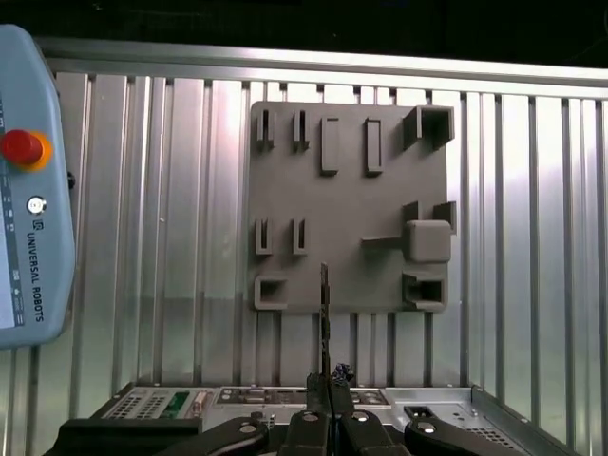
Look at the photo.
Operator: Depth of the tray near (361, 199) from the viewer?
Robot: 39.0 centimeters.
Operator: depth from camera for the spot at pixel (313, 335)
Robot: 39.1 centimeters.
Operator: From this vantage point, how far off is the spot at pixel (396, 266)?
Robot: 39.0 centimeters.
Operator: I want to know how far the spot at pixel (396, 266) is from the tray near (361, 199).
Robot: 7.8 centimeters.
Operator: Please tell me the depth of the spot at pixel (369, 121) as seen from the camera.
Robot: 38.5 centimeters.
